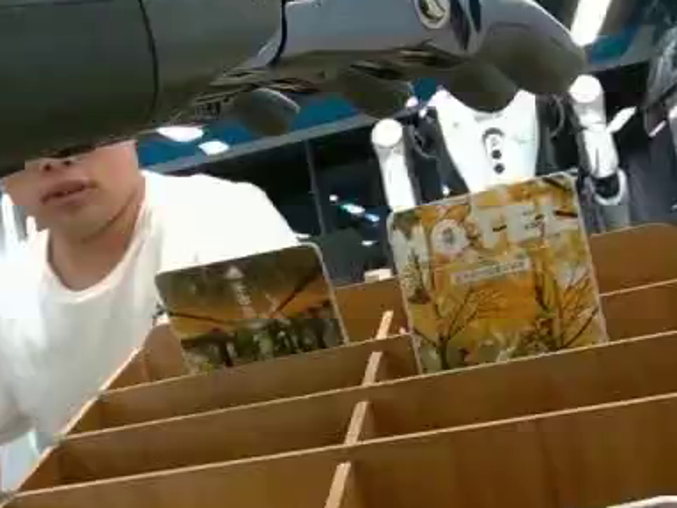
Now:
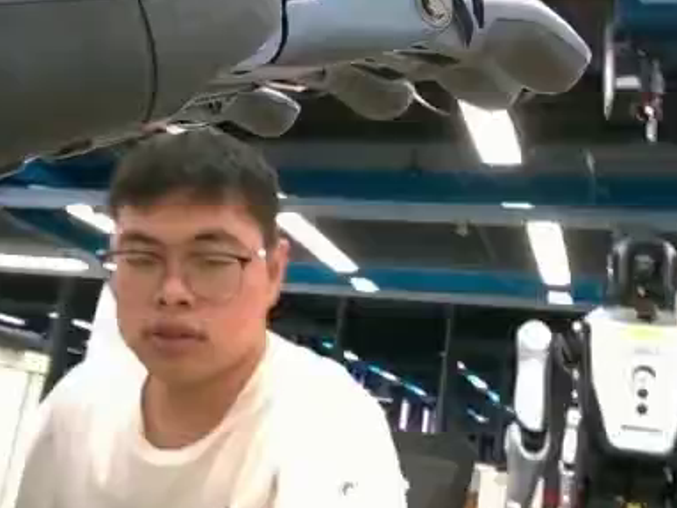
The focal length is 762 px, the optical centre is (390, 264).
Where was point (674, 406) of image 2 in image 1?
[525, 157]
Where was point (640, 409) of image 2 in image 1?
[498, 169]
